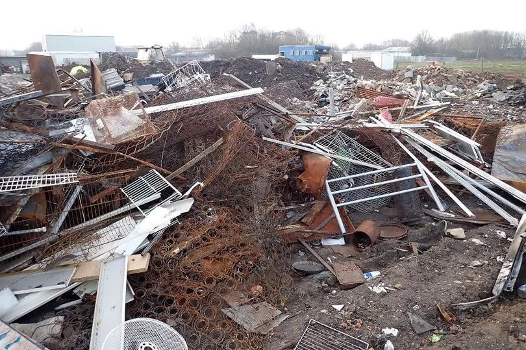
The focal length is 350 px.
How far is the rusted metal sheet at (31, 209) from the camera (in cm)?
352.0
